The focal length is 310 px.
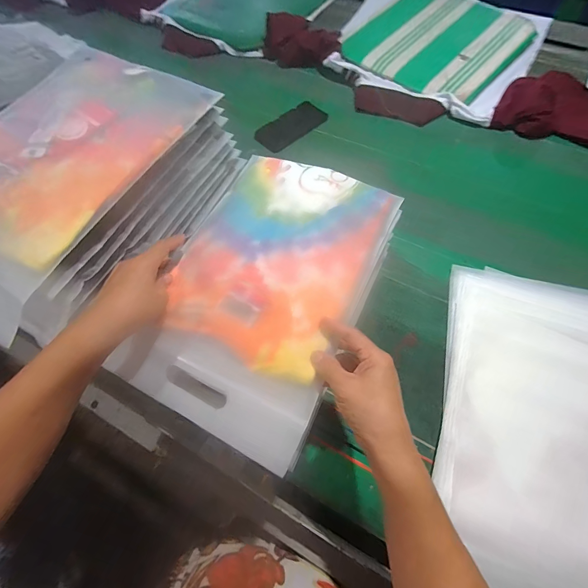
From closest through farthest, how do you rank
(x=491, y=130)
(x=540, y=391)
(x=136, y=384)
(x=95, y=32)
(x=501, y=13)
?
1. (x=136, y=384)
2. (x=540, y=391)
3. (x=491, y=130)
4. (x=501, y=13)
5. (x=95, y=32)

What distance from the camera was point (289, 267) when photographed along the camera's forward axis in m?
0.375

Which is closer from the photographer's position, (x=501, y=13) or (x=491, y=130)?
(x=491, y=130)

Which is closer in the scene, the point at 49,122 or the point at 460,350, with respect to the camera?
the point at 49,122

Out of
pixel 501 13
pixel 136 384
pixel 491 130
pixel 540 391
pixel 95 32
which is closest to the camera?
pixel 136 384

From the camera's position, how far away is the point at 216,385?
33.4cm

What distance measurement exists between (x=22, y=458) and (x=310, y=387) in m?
0.256

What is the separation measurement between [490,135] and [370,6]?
60.6cm

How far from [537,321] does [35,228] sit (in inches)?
25.65

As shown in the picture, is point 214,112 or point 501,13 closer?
point 214,112

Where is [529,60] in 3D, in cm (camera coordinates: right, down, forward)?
(59.8, -59.2, 78.5)

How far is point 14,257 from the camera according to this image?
0.291 meters

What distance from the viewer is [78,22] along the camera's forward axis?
37.40 inches

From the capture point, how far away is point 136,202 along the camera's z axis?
35.4 cm

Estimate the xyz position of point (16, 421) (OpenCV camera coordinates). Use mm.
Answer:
(-224, 103, 250)

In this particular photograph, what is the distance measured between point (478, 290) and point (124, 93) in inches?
22.34

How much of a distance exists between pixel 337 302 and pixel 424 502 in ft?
0.658

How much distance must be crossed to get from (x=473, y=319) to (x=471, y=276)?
0.078 meters

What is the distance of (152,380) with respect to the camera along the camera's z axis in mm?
343

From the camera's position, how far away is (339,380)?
0.302 metres

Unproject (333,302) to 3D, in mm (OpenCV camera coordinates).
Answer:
(46, 10, 360)

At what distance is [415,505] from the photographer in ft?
0.796

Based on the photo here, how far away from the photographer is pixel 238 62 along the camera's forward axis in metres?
0.832
